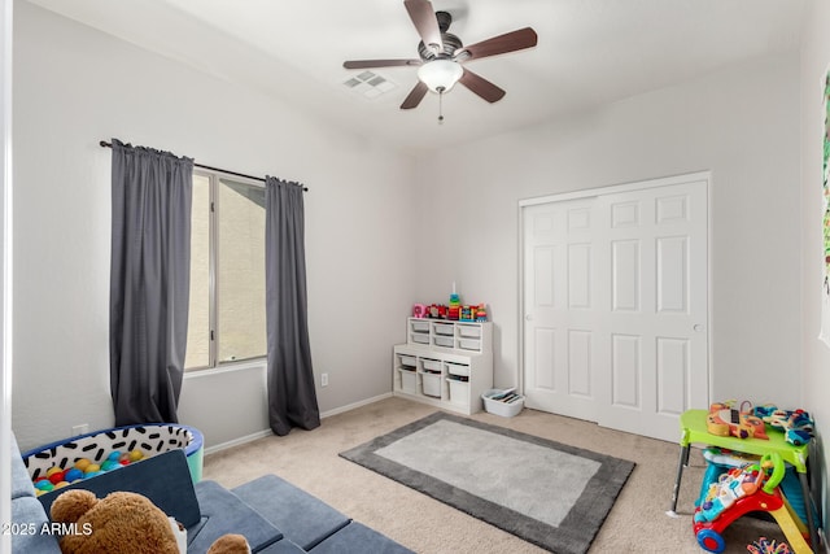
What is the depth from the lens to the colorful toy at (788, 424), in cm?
212.9
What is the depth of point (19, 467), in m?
1.229
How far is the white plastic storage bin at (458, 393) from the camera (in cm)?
387.7
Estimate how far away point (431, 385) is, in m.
4.082
